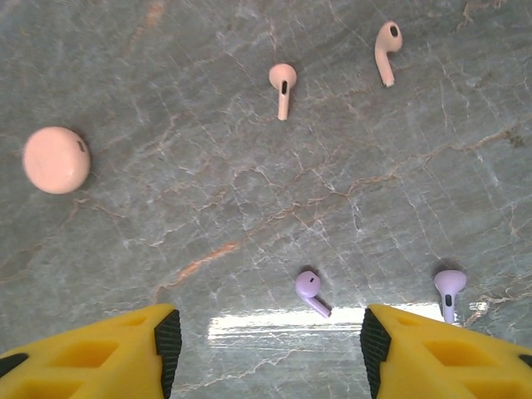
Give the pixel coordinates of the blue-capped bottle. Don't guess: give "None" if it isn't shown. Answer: None
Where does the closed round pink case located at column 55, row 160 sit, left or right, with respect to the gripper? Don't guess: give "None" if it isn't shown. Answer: left
